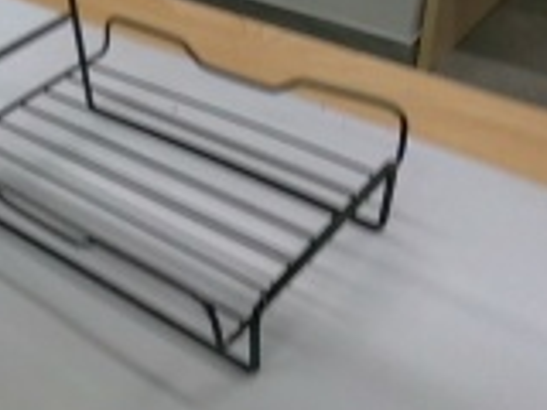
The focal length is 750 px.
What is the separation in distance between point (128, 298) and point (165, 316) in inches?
0.84

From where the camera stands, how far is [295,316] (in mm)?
330

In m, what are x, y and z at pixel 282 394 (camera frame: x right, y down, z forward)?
(0.003, 0.076, 0.297)

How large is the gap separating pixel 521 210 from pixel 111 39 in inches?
11.55

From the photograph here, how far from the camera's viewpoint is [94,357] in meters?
0.308

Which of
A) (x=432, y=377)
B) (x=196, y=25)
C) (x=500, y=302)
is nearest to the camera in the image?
(x=432, y=377)

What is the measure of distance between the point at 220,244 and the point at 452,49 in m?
1.471

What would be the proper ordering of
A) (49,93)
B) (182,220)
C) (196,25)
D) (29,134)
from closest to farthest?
(182,220) < (29,134) < (49,93) < (196,25)

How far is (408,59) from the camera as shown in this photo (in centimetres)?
162.6

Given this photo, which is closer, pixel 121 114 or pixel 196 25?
pixel 121 114

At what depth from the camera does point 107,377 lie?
30.0cm

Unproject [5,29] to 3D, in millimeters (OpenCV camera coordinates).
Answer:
(-197, -129, 532)

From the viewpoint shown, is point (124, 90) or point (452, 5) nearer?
point (124, 90)

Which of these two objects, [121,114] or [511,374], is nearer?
[511,374]

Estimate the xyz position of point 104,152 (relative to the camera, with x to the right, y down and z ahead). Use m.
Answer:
(-0.097, -0.030, 0.419)

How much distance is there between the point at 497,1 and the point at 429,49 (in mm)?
368

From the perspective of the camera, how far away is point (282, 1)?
5.604 feet

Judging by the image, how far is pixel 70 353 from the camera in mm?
308

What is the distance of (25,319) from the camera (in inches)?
12.73

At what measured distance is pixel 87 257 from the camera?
35.4 cm

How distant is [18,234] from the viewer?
1.194 feet

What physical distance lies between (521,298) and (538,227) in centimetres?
5.0

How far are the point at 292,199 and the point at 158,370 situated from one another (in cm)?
12.4
